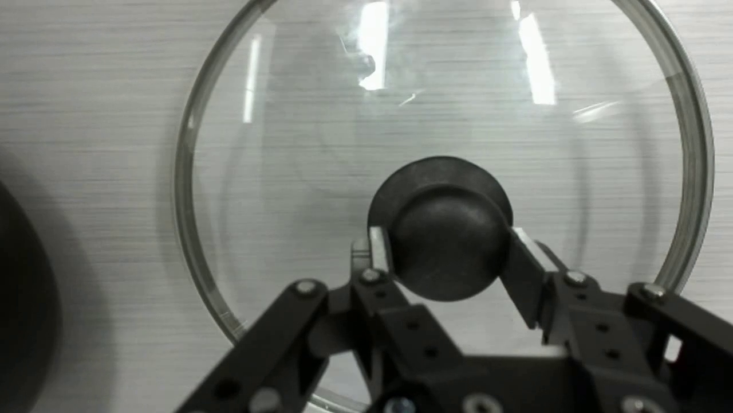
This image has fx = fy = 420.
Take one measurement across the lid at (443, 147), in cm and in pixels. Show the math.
Actual span ≈ 25.0 cm
Endpoints: (174, 177), (708, 118)
Apparent span = √((708 - 174)² + (177 - 118)²) = 537 px
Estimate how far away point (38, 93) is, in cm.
23.6
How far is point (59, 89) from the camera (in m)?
0.236
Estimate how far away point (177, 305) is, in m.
0.274
